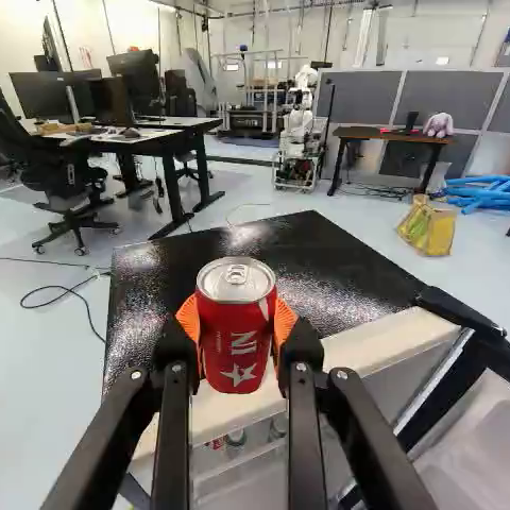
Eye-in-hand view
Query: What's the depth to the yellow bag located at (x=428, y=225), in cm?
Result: 183.6 centimeters.
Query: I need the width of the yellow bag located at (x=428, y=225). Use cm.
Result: 38.1 centimeters.
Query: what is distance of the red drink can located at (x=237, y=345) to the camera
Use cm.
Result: 17.5 centimeters.
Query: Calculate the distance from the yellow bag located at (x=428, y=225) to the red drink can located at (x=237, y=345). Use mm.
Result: 2198 millimeters.
